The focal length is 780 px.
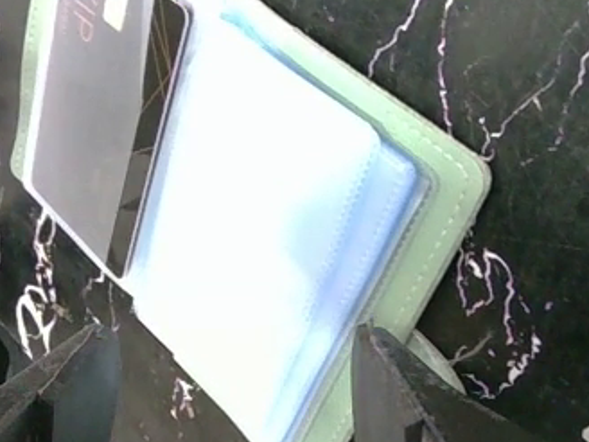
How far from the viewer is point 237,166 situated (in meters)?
0.189

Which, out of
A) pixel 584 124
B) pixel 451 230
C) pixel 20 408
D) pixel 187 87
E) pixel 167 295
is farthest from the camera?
pixel 167 295

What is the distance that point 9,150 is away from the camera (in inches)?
11.36

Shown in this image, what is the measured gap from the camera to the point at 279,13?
18.0 centimetres

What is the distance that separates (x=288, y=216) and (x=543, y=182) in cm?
6.0

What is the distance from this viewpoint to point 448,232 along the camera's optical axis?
15.6cm

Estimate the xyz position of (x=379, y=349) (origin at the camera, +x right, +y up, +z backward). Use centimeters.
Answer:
(1.3, -2.0, -12.4)

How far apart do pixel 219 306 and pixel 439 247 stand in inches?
2.71

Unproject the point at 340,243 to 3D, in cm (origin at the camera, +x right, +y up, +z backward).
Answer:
(1.0, -0.5, -17.1)

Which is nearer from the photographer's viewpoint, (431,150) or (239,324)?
(431,150)

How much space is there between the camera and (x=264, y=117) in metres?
0.181

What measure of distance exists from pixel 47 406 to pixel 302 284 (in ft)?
0.297

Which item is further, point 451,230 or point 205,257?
point 205,257

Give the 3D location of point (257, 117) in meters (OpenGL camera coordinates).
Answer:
(-0.009, 0.024, -0.182)

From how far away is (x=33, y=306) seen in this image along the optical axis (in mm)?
302

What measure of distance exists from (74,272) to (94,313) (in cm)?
1.7

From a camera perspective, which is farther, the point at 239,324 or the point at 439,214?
the point at 239,324

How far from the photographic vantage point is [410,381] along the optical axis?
107mm

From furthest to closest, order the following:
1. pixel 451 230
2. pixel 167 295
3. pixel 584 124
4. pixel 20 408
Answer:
pixel 167 295 → pixel 451 230 → pixel 584 124 → pixel 20 408

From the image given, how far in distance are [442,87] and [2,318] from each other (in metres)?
0.238

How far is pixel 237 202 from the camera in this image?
0.628 feet

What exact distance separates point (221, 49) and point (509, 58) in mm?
73

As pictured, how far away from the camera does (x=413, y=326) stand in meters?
0.167
